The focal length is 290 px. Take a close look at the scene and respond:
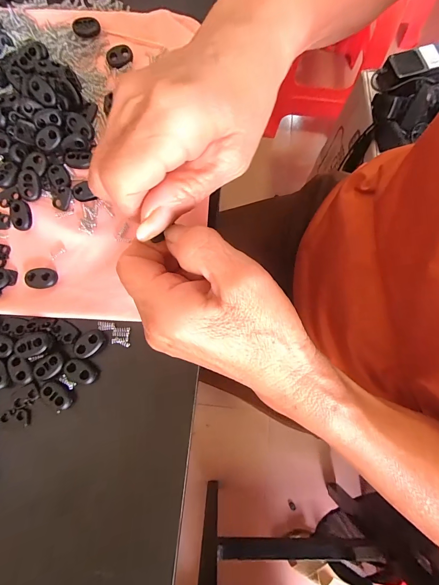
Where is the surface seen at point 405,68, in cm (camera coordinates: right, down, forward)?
(35.1, -42.5, 55.3)

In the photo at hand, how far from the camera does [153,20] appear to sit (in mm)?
249

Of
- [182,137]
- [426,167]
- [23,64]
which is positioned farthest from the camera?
[23,64]

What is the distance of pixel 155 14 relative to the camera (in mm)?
250

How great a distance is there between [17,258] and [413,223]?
29.0cm

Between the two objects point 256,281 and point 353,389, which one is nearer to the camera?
point 256,281

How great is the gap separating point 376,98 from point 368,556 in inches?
34.89

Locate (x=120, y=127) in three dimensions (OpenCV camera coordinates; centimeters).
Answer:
(-4.4, -7.4, 13.1)

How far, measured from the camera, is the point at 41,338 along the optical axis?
192 mm

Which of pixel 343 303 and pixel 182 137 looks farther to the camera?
pixel 343 303

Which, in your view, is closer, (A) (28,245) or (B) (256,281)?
(B) (256,281)

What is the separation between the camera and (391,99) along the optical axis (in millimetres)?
557

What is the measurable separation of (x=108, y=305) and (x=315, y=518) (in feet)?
3.137

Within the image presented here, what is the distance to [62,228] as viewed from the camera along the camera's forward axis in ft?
0.715

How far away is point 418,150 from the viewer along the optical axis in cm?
22.4

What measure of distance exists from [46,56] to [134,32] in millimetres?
75

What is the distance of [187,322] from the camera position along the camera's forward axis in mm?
132

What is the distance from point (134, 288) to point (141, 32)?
0.247 meters

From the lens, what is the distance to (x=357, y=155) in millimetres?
604

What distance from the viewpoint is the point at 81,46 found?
0.819ft

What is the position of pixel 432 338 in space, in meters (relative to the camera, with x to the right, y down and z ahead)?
(0.144, 0.031, 0.198)

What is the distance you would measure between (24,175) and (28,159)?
0.015 m

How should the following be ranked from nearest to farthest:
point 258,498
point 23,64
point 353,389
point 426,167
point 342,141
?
1. point 353,389
2. point 426,167
3. point 23,64
4. point 342,141
5. point 258,498
